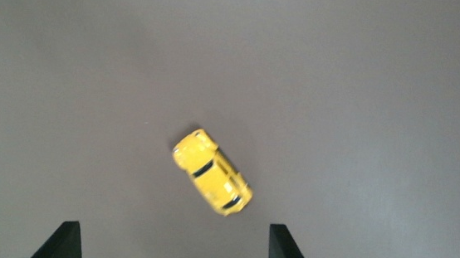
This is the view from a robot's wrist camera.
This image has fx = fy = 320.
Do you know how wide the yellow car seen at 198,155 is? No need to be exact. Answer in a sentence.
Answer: The true width of the yellow car seen at 198,155 is 2 inches.
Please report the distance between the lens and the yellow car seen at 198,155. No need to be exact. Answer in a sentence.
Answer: The range from the camera to the yellow car seen at 198,155 is 14 inches.
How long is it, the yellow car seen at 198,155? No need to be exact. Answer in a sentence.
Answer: Lengthwise, the yellow car seen at 198,155 comes in at around 4 inches.
